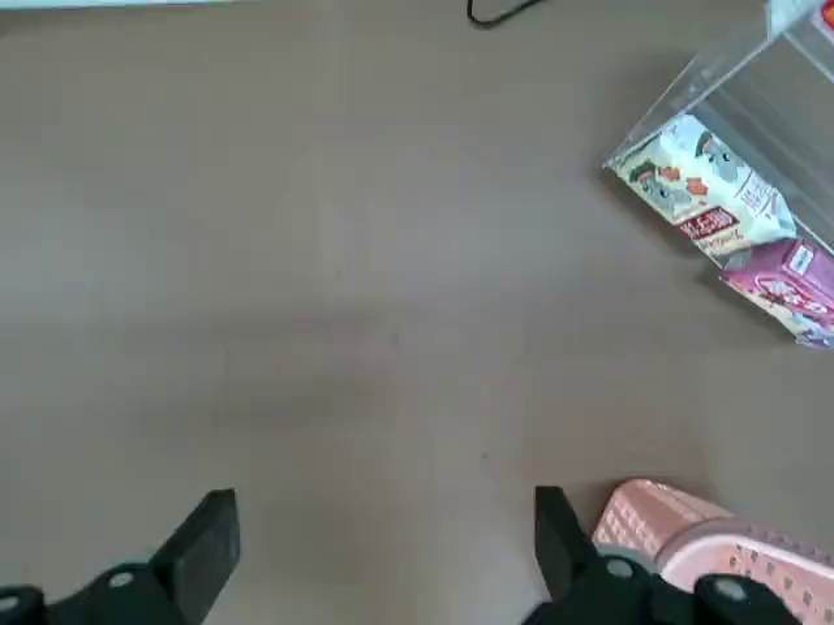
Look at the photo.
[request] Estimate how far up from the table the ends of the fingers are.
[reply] 43.0 centimetres
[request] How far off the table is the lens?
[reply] 58.0 centimetres
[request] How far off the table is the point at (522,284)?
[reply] 0.0 centimetres
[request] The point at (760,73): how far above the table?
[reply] 10.9 centimetres
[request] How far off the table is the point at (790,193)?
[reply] 9.8 centimetres
